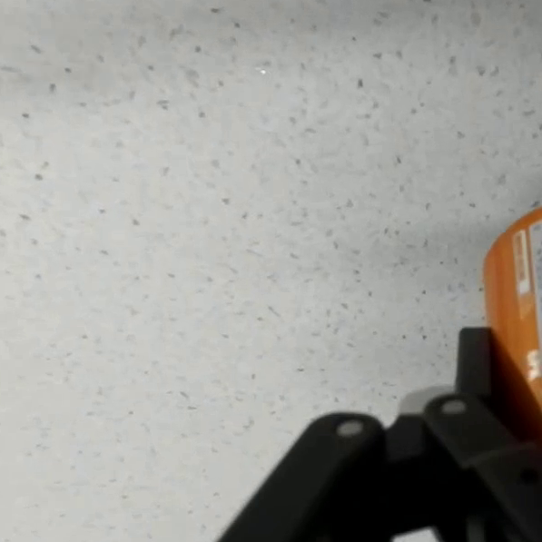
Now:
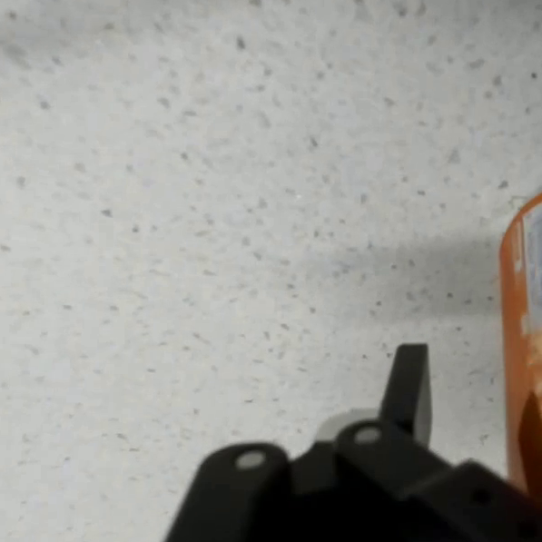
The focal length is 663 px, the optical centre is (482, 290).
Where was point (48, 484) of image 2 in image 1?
[110, 434]
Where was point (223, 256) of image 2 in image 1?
[310, 243]
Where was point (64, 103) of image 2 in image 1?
[219, 114]
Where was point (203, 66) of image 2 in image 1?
[329, 97]
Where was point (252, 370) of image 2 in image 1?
[311, 341]
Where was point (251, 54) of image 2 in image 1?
[366, 91]
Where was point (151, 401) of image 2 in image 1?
[220, 363]
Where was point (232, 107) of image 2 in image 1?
[344, 129]
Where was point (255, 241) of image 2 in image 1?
[338, 232]
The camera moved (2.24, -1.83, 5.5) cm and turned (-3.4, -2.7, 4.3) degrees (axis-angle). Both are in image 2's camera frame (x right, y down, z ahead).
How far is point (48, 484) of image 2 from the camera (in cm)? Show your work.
Match in image 1: (110, 434)
Lens distortion: small
With the camera's turn undone = (110, 434) rotated by (3.4, 2.7, -4.3) degrees = (164, 416)
Shift in x = 164 - 48 = 116 px
Pixels from centre = 164 - 482 = -318 px
Depth = (focal length * move right - pixels from centre * move ahead) / shift = (663 * 2.24 - (-318) * 5.5) / 116 = (1485.12 - (-1749)) / 116 = 3234.12 / 116 = 27.9 cm
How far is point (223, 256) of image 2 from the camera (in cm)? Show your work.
Match in image 1: (310, 243)
Lens distortion: small
With the camera's turn undone = (310, 243) rotated by (3.4, 2.7, -4.3) degrees = (338, 216)
Shift in x = 338 - 223 = 115 px
Pixels from centre = 338 - 482 = -144 px
Depth = (focal length * move right - pixels from centre * move ahead) / shift = (663 * 2.24 - (-144) * 5.5) / 115 = (1485.12 - (-792)) / 115 = 2277.12 / 115 = 19.8 cm
